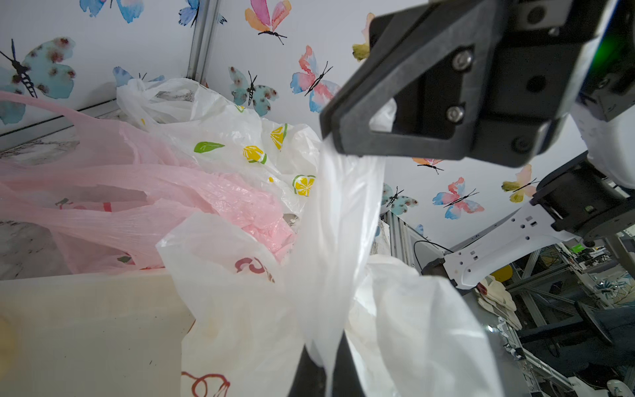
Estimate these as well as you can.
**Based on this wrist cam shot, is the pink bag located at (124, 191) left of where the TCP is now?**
Yes

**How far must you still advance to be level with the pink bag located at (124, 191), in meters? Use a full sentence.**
Only counting the approach direction, the pink bag located at (124, 191) is forward of the fingertip plane by 0.132 meters.

